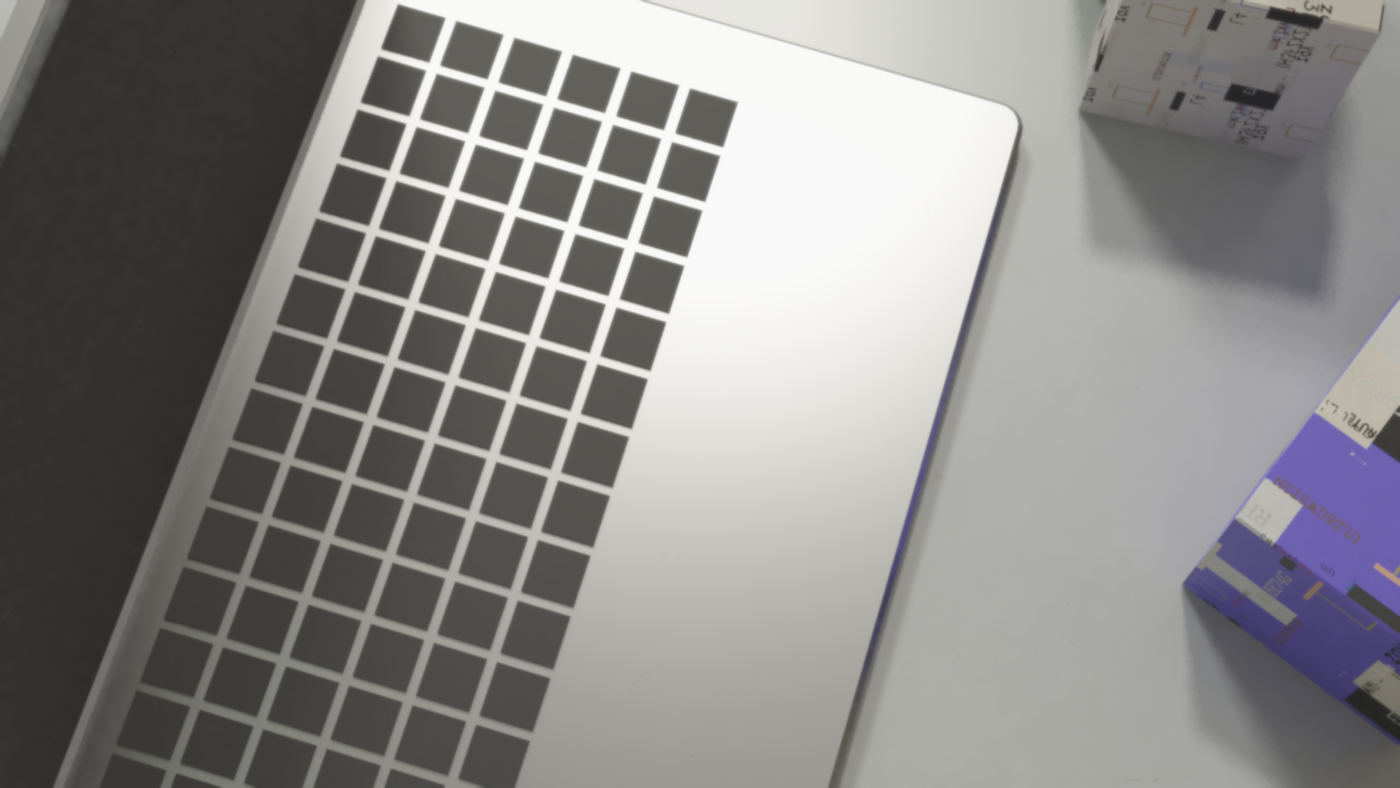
**What distance is the laptop at (x=462, y=389) from the camera at? Roughly is fine. Reply in plain English.**
Somewhere near 78 cm.

**What distance separates the laptop at (x=462, y=389) from the surface at (x=1295, y=464)? Roughly is fine. Reply in plain English.**
approx 24 cm

**how far away is the surface at (x=1207, y=239) from the surface at (x=612, y=757)
Roughly is fine. Reply in plain English.**
25 cm or so.

**How far off is the surface at (x=1109, y=522) from whoever took this picture? Roughly is fine. Reply in plain English.**
Roughly 79 cm from the viewpoint.

**From this vantage point, how far off is the surface at (x=612, y=757)? Roughly is fine. Reply in plain English.**
Its depth is about 75 cm.

